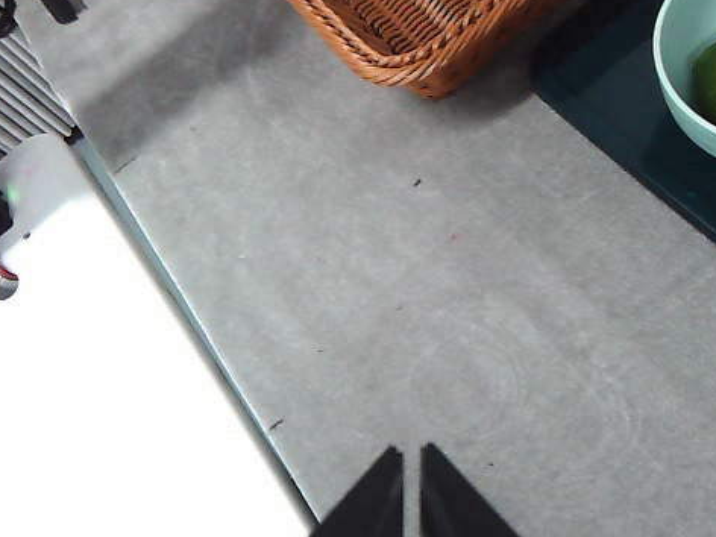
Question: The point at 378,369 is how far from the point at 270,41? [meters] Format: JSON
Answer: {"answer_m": 0.25}

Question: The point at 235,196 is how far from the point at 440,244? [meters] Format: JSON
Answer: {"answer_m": 0.14}

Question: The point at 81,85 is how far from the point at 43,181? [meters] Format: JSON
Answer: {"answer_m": 0.08}

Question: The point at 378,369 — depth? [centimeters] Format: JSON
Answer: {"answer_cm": 36}

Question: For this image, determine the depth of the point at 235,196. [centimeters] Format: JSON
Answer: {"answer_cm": 44}

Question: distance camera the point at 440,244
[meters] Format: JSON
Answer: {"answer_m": 0.37}

